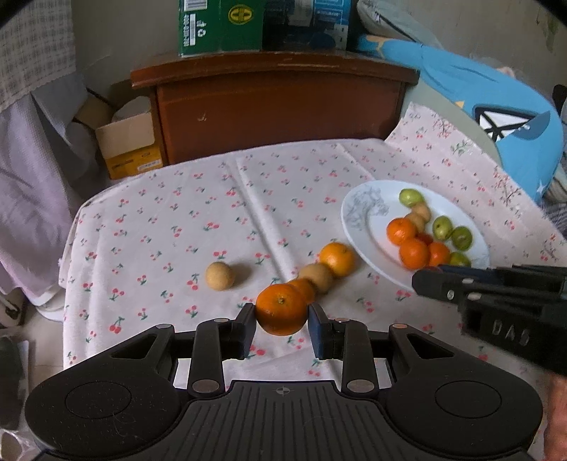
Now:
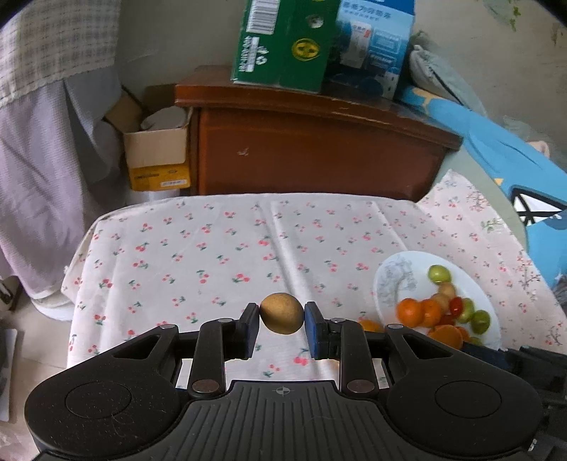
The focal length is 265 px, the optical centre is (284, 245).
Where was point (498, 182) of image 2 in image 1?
[460, 105]
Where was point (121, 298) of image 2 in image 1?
[105, 263]
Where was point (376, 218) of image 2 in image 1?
[342, 158]
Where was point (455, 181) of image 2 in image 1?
[418, 112]
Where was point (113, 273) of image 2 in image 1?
[97, 245]
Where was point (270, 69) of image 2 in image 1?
[211, 38]
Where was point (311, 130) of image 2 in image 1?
[261, 85]
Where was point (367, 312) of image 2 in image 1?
[338, 239]
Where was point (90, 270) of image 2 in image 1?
[77, 248]
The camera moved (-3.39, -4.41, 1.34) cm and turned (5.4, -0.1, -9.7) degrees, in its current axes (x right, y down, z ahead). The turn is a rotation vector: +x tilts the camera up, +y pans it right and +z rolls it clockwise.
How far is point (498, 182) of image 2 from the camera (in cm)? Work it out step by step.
In image 1: (460, 105)
Lens distortion: too large to triangulate
Depth by eye ≈ 33.0 cm
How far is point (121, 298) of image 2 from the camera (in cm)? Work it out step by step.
In image 1: (105, 263)
Lens distortion: too large to triangulate
Depth by eye ≈ 23.2 cm
